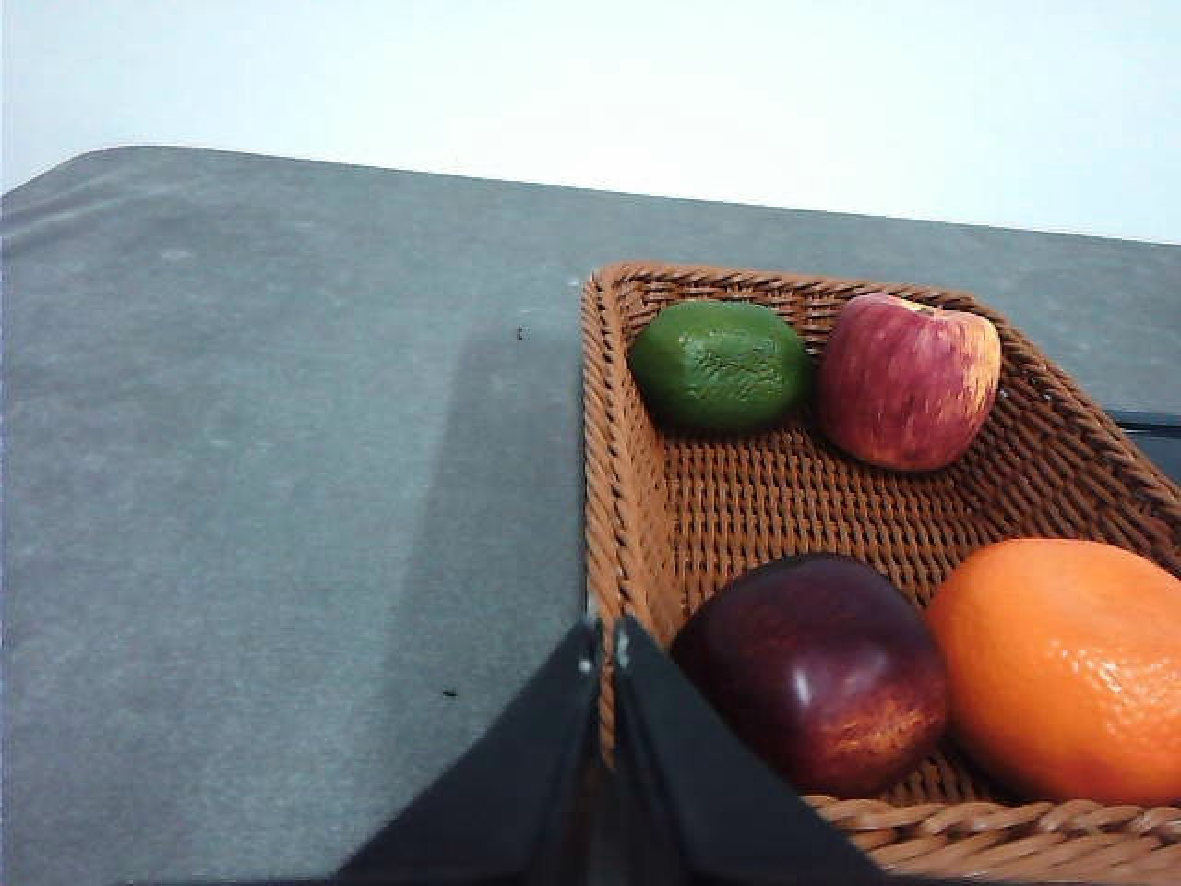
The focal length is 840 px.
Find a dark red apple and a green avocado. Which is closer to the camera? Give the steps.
Dark red apple: pixel (820, 670), depth ≈ 19.1 cm
Green avocado: pixel (720, 366), depth ≈ 34.3 cm
Comparison: 19.1 < 34.3
Closer: dark red apple
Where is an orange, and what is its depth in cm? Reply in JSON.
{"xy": [1060, 667], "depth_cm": 20.4}
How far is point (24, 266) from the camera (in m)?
0.468
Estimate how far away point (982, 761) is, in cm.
22.3
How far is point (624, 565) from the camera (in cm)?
21.5
